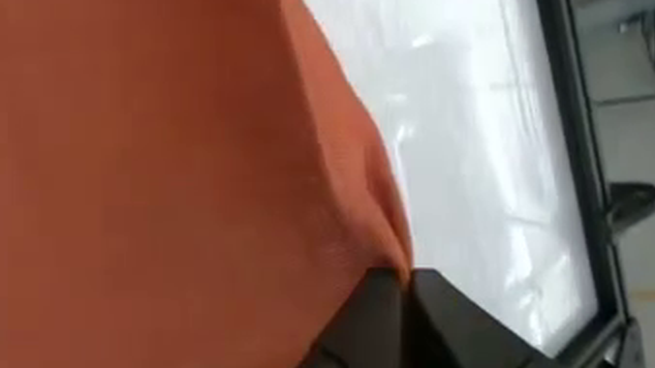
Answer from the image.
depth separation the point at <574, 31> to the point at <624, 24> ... 1.80 m.
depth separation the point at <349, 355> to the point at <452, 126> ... 0.33 m.
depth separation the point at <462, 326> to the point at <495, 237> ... 0.35 m.
